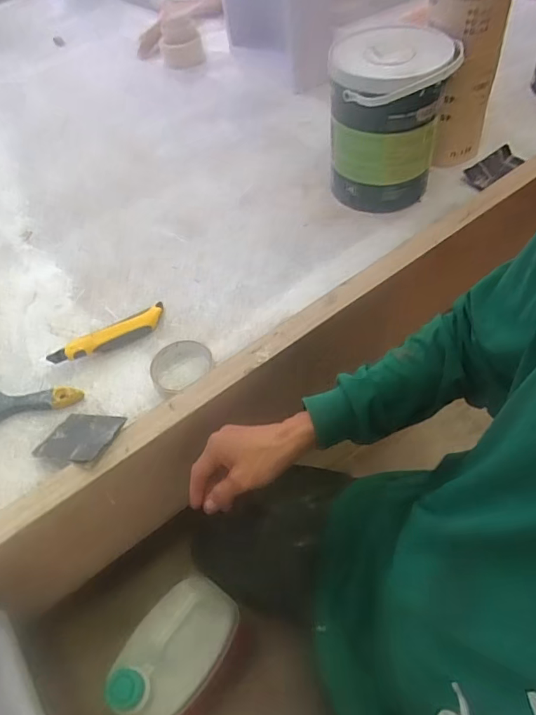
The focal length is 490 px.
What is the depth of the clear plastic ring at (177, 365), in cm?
64.1
